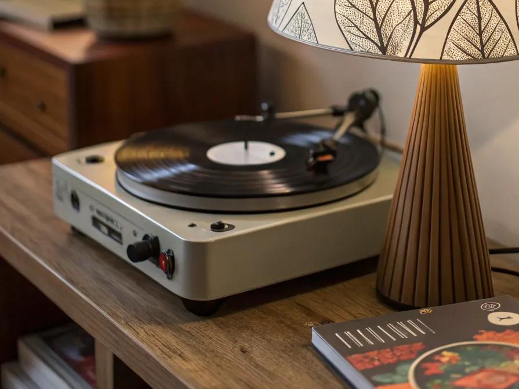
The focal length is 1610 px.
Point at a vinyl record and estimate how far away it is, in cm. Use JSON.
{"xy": [242, 166], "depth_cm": 188.2}
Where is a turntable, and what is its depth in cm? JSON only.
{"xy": [234, 199], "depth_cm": 180.7}
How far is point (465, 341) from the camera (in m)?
1.638
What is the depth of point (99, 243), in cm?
192.1
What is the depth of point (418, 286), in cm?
173.5
